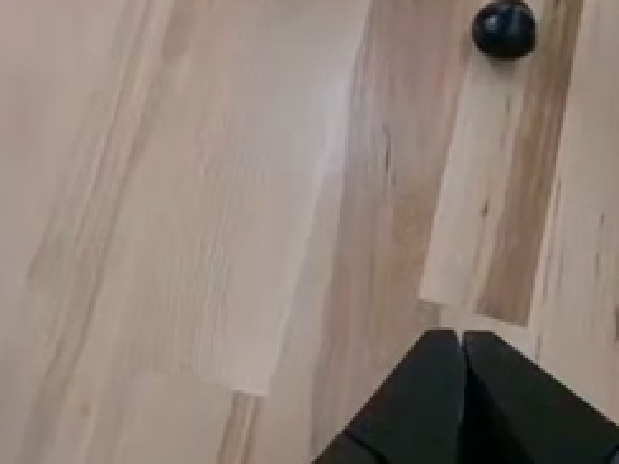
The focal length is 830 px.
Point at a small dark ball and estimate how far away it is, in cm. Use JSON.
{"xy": [503, 24], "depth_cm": 31.8}
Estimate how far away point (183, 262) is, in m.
0.29
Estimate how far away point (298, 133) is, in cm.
30.8
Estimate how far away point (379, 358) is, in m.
0.30
